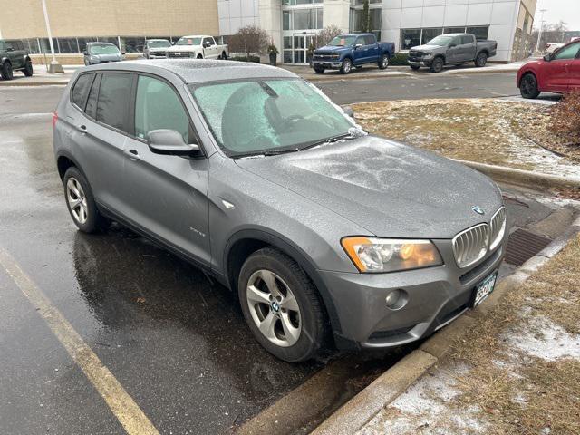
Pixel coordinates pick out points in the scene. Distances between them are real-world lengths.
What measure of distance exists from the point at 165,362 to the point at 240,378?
20.9 inches

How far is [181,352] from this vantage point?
3160 mm

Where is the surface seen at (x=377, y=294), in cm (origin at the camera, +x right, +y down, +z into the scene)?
(46, 41, 246)

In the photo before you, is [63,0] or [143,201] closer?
[143,201]

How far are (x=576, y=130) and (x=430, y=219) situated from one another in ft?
23.0

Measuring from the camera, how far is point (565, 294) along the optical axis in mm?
3576

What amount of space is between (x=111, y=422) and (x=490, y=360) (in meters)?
2.23

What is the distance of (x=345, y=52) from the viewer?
25469mm

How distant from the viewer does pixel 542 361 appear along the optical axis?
2.85 meters

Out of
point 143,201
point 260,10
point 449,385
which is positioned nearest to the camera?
point 449,385

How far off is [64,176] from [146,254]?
1376mm

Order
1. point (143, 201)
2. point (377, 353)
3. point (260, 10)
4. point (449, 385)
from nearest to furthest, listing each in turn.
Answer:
point (449, 385) → point (377, 353) → point (143, 201) → point (260, 10)

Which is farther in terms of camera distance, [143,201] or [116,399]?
[143,201]

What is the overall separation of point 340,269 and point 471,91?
16.7 m

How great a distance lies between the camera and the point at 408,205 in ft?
9.09

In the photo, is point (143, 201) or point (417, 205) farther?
point (143, 201)

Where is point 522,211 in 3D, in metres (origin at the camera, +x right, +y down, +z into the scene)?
(2.78, -0.07, 5.59)

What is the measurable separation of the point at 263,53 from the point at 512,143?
30.3 m

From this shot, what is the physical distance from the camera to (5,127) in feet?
39.3

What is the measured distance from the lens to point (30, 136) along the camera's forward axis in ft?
35.1

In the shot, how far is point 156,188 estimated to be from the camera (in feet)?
11.9

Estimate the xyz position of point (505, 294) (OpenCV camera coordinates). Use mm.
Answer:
(1658, 590, 3602)

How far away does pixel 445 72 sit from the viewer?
2622 centimetres
